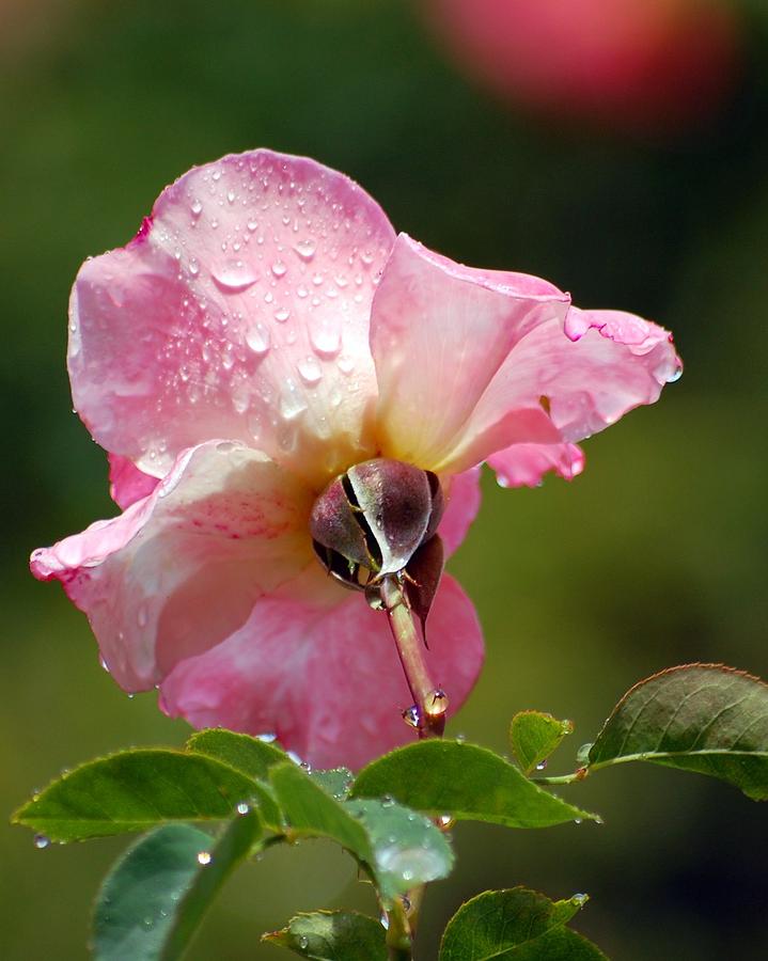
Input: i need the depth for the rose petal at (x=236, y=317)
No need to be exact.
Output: That's 29 cm.
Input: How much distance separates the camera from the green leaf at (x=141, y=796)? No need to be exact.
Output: About 24 cm from the camera.
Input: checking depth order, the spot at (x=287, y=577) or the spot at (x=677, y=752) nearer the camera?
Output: Going with the spot at (x=677, y=752).
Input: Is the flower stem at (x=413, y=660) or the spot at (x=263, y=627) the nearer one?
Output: The flower stem at (x=413, y=660).
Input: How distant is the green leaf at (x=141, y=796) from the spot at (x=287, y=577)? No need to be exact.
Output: approx 8 cm
